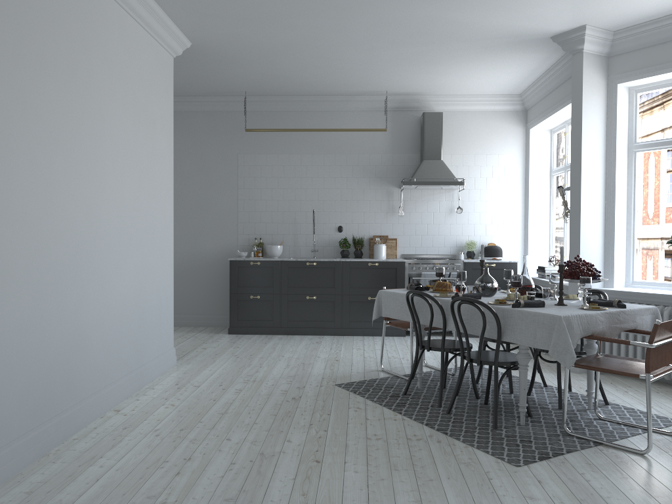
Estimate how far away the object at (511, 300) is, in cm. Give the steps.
Opposite edges: (499, 303), (536, 300)
True size ≈ 28.9 cm
Size in the image = √((536 - 499)² + (303 - 300)²) = 37 px
Focal length ≈ 580 px
Depth = focal length × true size / size in the image = 580 × 28.9 / 37 = 453.0 cm
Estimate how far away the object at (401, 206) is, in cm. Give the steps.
Opposite edges: (402, 189), (402, 216)
True size ≈ 38.4 cm
Size in the image = 216 - 189 = 27 px
Depth = focal length × true size / size in the image = 580 × 38.4 / 27 = 824.9 cm
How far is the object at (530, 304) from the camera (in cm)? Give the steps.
Opposite edges: (512, 303), (545, 303)
True size ≈ 23.3 cm
Size in the image = 545 - 512 = 33 px
Depth = focal length × true size / size in the image = 580 × 23.3 / 33 = 409.5 cm
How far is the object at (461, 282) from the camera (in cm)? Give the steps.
Opposite edges: (461, 271), (460, 294)
True size ≈ 19.3 cm
Size in the image = √((461 - 460)² + (294 - 271)²) = 23 px
Depth = focal length × true size / size in the image = 580 × 19.3 / 23 = 486.7 cm
